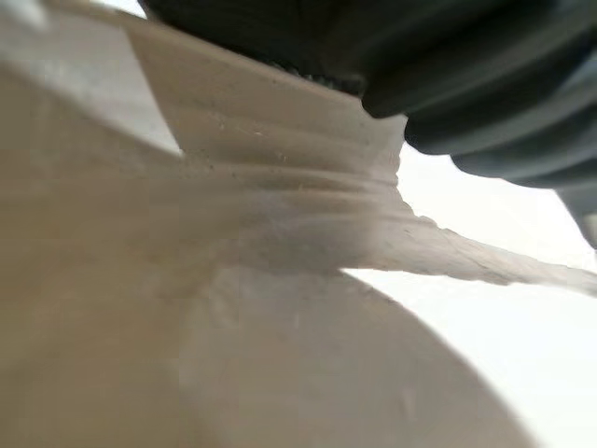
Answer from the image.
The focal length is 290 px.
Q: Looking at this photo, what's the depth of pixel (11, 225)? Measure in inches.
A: 2.9 inches.
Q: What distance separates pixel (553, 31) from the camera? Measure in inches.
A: 2.4 inches.
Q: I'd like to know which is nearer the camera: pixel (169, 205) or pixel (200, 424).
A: Pixel (200, 424).
